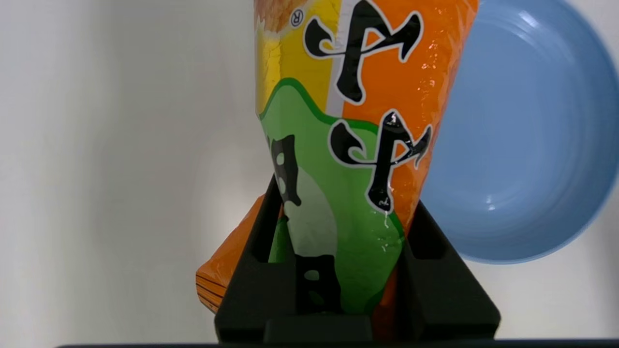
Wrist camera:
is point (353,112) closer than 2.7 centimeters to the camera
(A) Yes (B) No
B
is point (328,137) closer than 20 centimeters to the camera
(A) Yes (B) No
A
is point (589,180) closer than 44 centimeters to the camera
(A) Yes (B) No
A
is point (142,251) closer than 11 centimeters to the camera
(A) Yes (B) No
B
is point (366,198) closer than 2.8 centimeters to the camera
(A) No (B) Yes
A
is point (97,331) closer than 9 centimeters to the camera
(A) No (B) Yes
A
